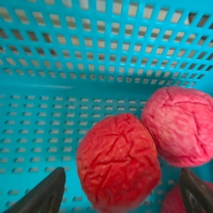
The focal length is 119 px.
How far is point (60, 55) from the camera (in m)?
0.109
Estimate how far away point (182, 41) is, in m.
0.101
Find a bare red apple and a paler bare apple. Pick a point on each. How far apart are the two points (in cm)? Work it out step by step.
Bare red apple: at (118, 162), depth ~ 7.8 cm
Paler bare apple: at (182, 127), depth ~ 9.0 cm
Gap across the image ~ 5.2 cm
Depth gap = 9.0 - 7.8 = 1.2 cm
Straight-line distance = sqrt(gap across the image**2 + depth gap**2) = sqrt(5.2**2 + 1.2**2) = 5.3 cm
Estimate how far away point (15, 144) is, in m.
0.125
